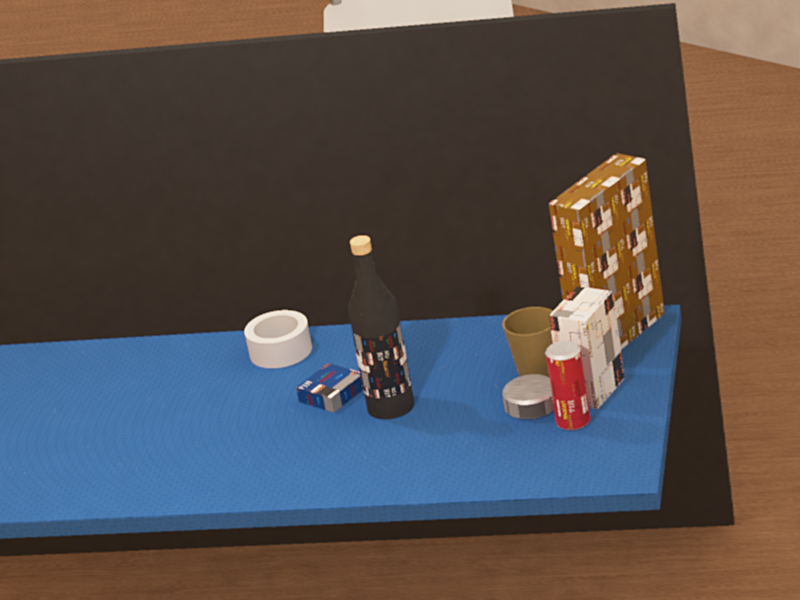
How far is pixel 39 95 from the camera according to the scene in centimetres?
468.9

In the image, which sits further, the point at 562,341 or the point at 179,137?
the point at 179,137

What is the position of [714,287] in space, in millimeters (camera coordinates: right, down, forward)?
(683, -27, 5716)

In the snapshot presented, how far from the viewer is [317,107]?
461.7 centimetres

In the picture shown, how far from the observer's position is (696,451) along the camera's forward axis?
4.862 metres

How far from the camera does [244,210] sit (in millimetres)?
4745

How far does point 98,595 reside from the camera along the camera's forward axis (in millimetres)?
5061

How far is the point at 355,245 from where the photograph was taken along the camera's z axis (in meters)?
4.008

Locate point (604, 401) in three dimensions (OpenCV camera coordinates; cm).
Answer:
(31.7, 15.7, 407.8)

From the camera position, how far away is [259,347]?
14.161ft

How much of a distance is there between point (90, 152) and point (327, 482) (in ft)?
3.326

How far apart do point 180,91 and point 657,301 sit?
96.5 centimetres

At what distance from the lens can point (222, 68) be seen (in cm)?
460.6

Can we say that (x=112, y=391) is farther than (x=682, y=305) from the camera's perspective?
No

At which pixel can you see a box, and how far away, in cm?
[330, 387], 418.8 cm

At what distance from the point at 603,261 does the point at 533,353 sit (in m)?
0.181

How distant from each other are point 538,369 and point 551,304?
61.1cm

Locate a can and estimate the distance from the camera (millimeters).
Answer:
(528, 397), 4057 millimeters

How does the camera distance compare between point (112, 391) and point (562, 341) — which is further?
point (112, 391)
